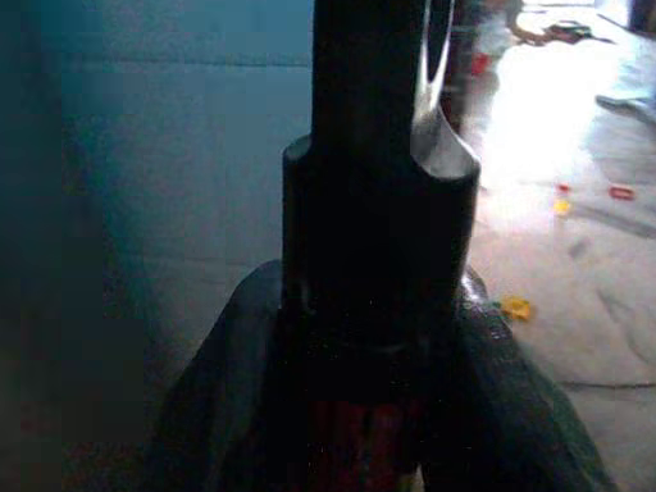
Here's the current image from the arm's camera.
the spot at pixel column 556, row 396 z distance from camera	6.3 centimetres
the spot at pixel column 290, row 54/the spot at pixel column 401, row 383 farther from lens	the spot at pixel column 290, row 54
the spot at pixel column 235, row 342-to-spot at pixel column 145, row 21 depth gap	40.3 centimetres
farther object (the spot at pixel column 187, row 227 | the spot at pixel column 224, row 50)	the spot at pixel column 187, row 227
